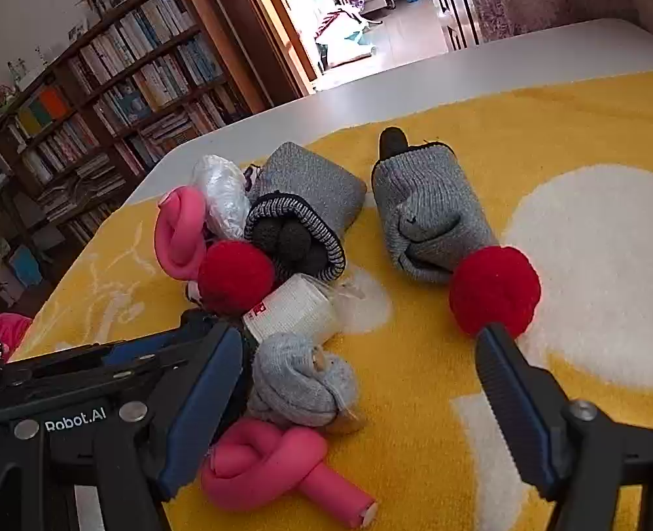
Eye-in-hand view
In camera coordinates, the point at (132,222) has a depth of 47.6 cm.
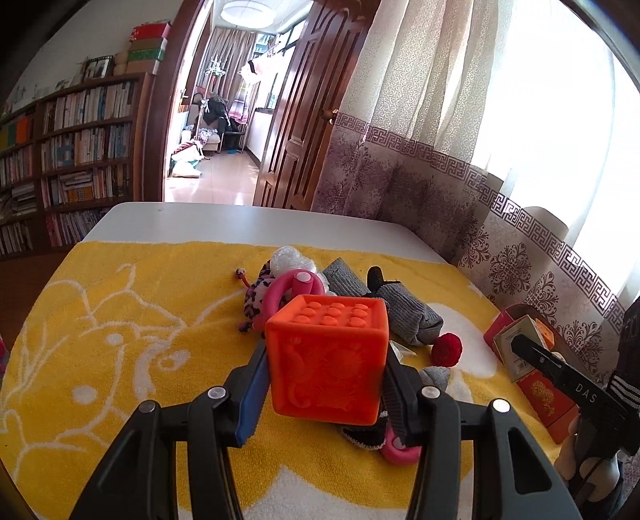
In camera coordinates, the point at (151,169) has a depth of 117.2 cm.
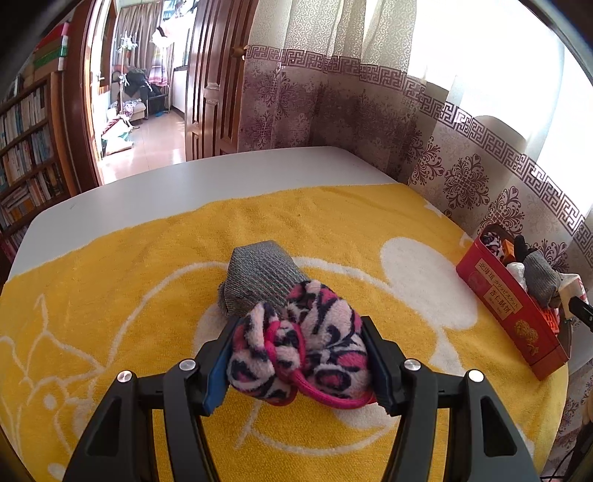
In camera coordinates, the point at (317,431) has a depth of 12.4 cm.
